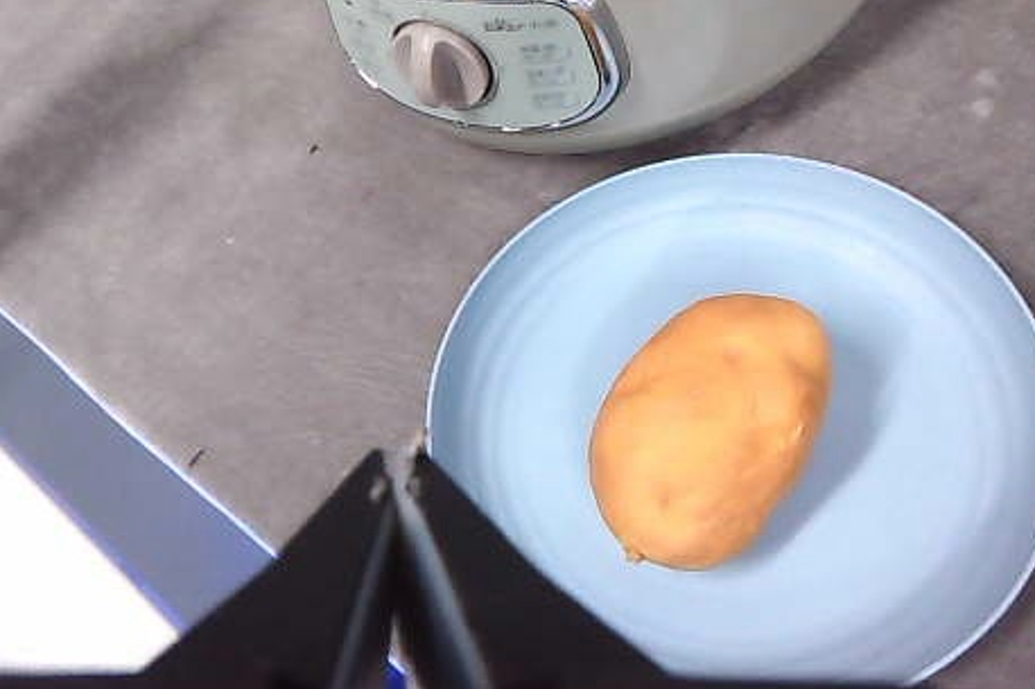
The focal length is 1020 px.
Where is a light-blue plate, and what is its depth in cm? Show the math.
Position in the image: (909, 536)
Edge pixels: (530, 229), (1010, 602)
Apparent size = sqrt((1010 - 530)**2 + (602 - 229)**2) = 608 px
Physical size ~ 19.8 cm
Distance from the camera = focal length * physical size / apparent size = 1020 * 19.8 / 608 = 33.2 cm
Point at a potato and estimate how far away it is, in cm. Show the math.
Position in the image: (708, 423)
Edge pixels: (642, 559), (773, 296)
Apparent size = sqrt((773 - 642)**2 + (559 - 296)**2) = 294 px
Physical size ~ 9.2 cm
Distance from the camera = focal length * physical size / apparent size = 1020 * 9.2 / 294 = 31.9 cm
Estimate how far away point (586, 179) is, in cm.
43.0
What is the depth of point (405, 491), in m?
0.117
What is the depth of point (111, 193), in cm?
52.1
